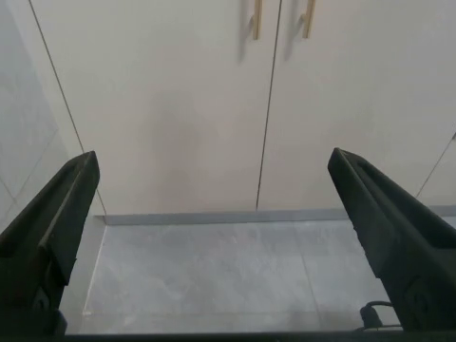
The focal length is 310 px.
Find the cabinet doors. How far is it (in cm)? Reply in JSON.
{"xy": [174, 104], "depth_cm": 62.0}
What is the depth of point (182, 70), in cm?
57.2
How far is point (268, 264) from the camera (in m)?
0.831
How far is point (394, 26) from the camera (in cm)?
52.9
